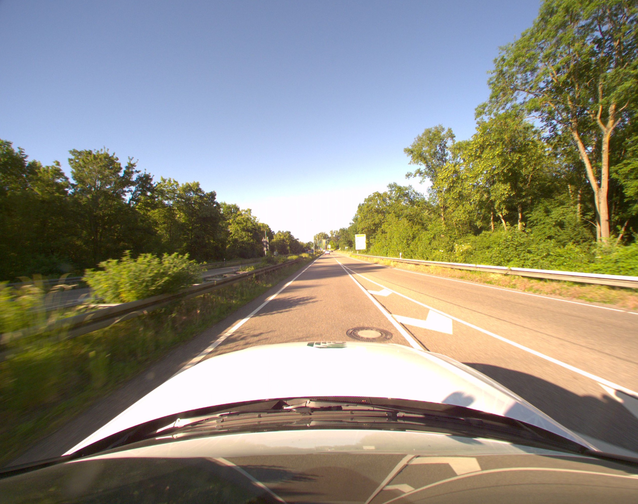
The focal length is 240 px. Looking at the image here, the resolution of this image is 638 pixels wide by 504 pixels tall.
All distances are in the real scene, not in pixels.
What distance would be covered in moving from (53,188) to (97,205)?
11.2ft

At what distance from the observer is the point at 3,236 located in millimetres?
19304

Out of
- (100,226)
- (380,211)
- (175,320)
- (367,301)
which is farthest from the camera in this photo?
(380,211)

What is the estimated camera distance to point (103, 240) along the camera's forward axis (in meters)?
27.6

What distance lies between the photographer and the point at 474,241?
17.5 meters

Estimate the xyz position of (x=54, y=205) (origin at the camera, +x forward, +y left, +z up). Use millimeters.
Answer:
(25250, 28451, 4710)

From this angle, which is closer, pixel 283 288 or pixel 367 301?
pixel 367 301

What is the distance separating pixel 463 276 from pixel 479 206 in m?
26.0

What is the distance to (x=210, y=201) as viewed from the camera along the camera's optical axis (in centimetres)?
3766

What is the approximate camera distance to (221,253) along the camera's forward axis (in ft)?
137

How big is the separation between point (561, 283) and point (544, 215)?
3118 centimetres

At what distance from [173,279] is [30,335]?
8.54 ft

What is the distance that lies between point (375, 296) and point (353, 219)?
65433 millimetres

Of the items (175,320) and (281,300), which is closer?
(175,320)

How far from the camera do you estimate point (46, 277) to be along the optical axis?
1720 centimetres

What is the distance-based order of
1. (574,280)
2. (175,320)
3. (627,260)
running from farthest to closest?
1. (627,260)
2. (574,280)
3. (175,320)

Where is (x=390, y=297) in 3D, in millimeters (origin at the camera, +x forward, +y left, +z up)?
(8033, -2251, -1551)

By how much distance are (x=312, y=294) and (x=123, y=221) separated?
31.7 meters

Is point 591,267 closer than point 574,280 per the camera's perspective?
No

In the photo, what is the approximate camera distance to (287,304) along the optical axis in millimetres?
6990

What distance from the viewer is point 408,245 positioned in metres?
27.5

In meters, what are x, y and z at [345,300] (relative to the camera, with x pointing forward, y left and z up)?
(7.46, -0.69, -1.55)

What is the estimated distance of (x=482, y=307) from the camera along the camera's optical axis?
641 cm
